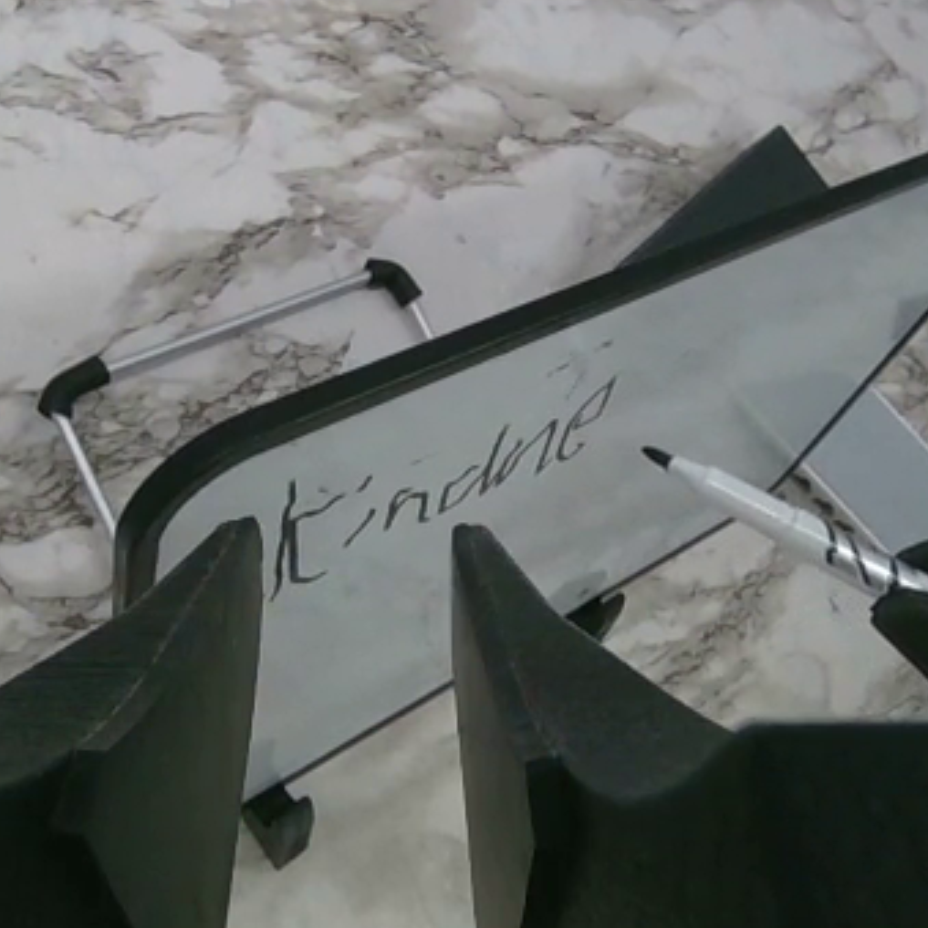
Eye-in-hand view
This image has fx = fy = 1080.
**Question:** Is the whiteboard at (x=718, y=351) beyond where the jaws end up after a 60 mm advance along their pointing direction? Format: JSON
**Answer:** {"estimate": true}

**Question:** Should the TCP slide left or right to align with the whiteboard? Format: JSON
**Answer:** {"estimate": "right"}

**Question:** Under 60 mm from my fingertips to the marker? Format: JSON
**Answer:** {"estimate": false}

